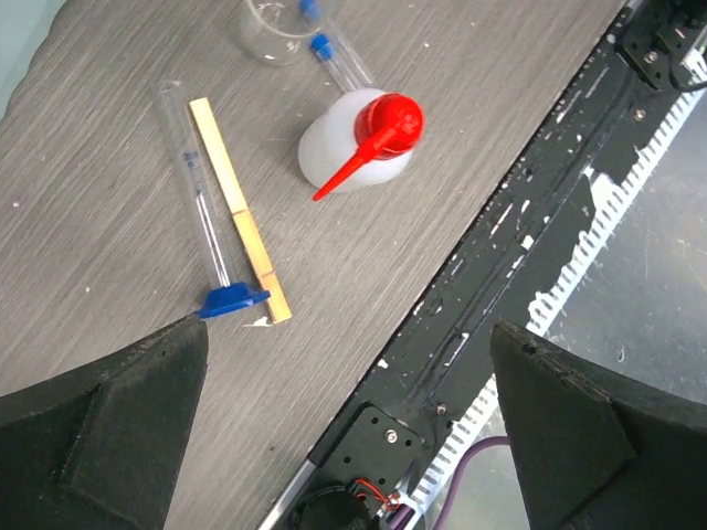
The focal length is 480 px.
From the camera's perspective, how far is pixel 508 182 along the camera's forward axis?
43.7 cm

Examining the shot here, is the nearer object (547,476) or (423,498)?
(547,476)

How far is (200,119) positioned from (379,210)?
15.6 centimetres

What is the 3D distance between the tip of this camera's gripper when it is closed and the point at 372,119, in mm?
143

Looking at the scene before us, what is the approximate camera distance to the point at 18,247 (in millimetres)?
327

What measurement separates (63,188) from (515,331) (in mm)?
327

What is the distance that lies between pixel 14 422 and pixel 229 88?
0.33m

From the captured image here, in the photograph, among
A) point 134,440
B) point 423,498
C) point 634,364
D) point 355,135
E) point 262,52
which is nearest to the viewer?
point 134,440

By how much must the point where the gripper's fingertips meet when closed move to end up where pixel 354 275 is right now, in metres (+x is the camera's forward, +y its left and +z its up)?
(0.252, -0.002, 0.010)

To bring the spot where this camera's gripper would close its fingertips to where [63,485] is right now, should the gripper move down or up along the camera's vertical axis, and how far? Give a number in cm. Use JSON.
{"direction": "down", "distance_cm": 1.7}

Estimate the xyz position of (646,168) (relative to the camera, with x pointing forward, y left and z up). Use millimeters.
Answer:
(482, -299, 99)

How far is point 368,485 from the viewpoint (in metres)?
0.41

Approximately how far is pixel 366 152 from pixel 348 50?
17.3 centimetres

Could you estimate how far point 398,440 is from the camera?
417 millimetres

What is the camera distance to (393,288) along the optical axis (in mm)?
413

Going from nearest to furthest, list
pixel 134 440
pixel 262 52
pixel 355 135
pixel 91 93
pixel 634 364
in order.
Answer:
pixel 134 440
pixel 355 135
pixel 91 93
pixel 262 52
pixel 634 364

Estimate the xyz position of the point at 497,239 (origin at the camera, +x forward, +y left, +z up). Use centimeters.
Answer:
(43.9, -13.3, 2.4)

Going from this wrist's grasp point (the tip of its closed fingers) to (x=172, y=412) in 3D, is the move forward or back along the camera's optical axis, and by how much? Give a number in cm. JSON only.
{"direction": "back", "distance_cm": 2.9}

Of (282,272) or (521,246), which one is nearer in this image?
(282,272)

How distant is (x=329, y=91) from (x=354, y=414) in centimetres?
26.9

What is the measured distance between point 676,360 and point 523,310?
0.21 m

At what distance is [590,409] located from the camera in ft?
0.28

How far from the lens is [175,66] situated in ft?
1.14

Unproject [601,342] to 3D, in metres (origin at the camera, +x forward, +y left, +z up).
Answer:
(0.482, -0.253, -0.079)

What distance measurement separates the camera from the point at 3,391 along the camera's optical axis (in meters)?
0.33

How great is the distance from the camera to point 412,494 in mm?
432

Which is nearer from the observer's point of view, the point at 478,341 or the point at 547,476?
the point at 547,476
